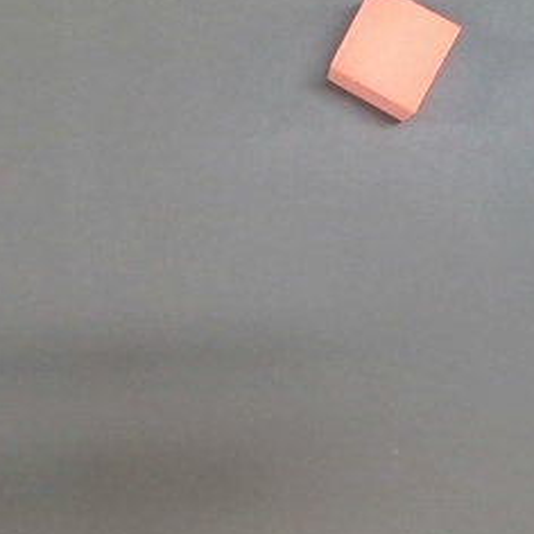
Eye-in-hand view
- the orange cube at <394, 48> broader than 40mm
- yes
- Give the depth of the orange cube at <394, 48> relative to the camera. No need to be exact.
- 548mm
